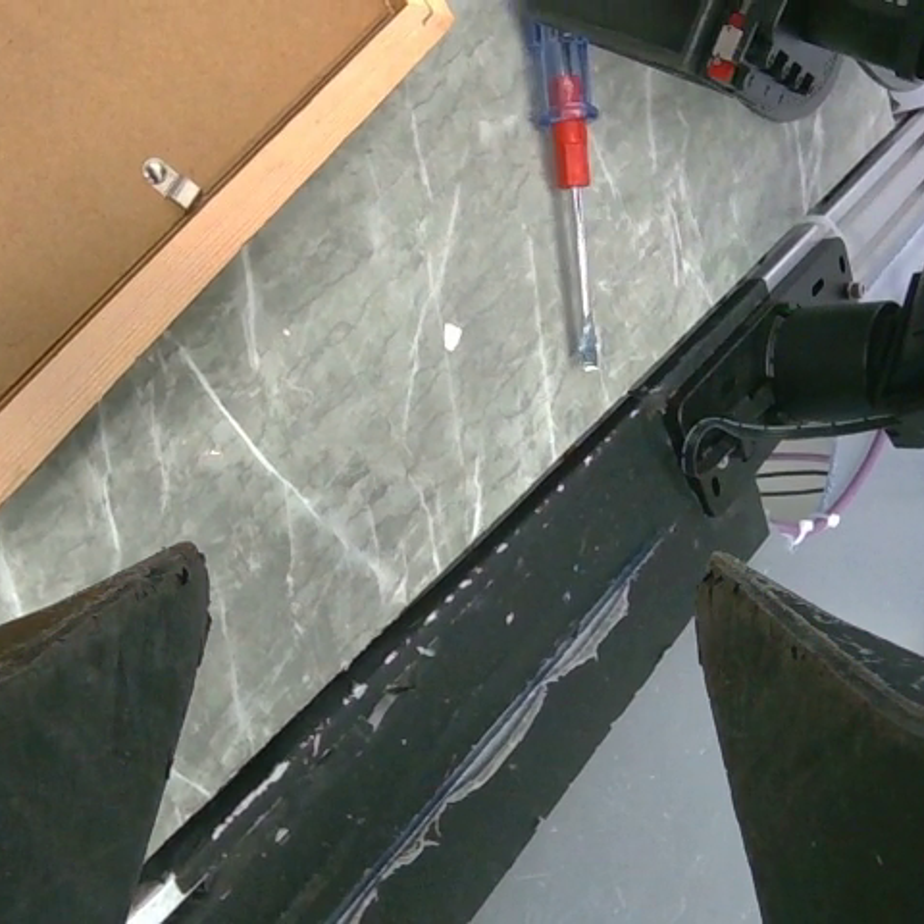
- Check whether the metal clip at pixel (172,183) sits less than 25 cm away from the jaw tips.
A) No
B) Yes
- B
- How far forward is the screwdriver at pixel (557,47), measured from the fingertips along where the gripper points?
A) 63 cm
B) 16 cm
C) 25 cm
D) 40 cm
- C
- My fingers vs the screwdriver at pixel (557,47): how far apart, left to right?
A) 3 cm to the right
B) 3 cm to the left
- A
